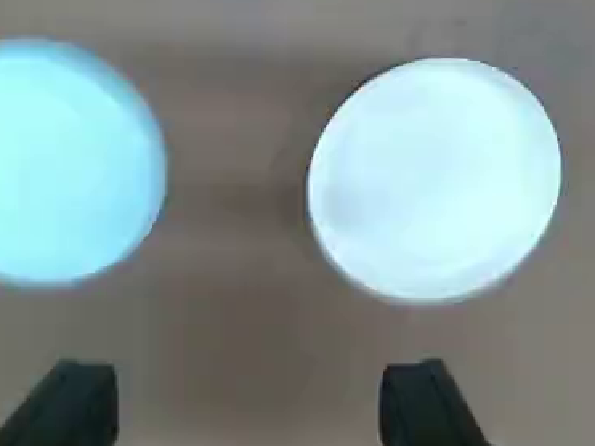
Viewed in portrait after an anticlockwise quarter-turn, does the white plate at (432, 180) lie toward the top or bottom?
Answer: Top
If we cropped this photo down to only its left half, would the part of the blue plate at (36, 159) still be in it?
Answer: Yes
